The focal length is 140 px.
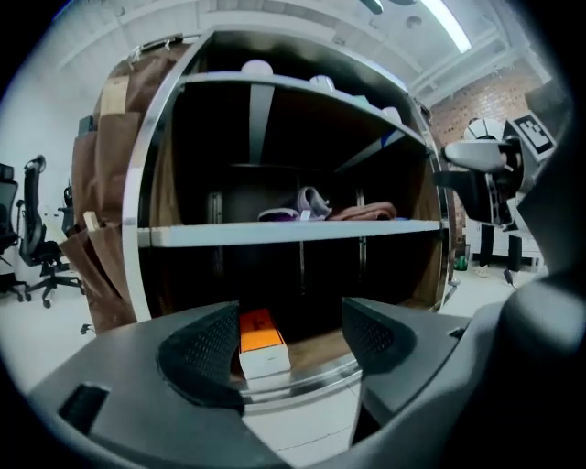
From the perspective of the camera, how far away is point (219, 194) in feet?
1.73

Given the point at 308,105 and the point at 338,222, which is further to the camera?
the point at 308,105

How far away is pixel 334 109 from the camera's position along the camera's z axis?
10.28 inches

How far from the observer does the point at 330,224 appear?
7.84 inches

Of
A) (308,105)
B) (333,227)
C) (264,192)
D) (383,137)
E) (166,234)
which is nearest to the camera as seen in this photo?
(166,234)

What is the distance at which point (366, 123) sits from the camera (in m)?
0.30

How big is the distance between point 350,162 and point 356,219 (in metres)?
0.42

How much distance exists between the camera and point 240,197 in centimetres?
55.5

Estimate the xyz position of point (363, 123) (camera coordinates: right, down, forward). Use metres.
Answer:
(0.202, -0.301, 0.298)

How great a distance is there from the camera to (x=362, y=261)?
0.68 metres

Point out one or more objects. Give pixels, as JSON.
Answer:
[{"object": "orange box", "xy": [260, 344]}]

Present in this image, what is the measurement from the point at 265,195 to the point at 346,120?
410 mm

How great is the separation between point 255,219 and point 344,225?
43.8 cm

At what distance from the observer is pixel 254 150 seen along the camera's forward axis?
44.6cm

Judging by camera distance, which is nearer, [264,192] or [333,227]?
[333,227]

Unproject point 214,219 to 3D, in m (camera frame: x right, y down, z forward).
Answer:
(-0.309, -0.051, 0.521)

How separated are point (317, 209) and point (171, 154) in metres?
0.31

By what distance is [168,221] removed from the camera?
0.20 metres
